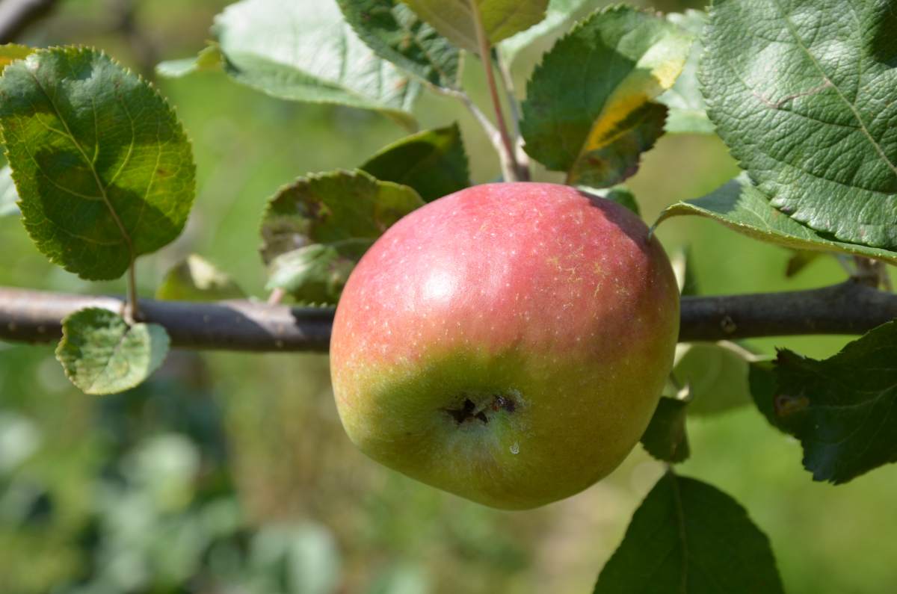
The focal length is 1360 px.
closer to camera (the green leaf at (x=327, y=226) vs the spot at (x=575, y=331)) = the spot at (x=575, y=331)
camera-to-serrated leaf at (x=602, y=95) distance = 0.308 m
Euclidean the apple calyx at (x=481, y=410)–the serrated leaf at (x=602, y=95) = 0.079 m
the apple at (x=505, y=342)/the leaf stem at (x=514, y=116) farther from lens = the leaf stem
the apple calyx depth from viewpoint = 0.279 m
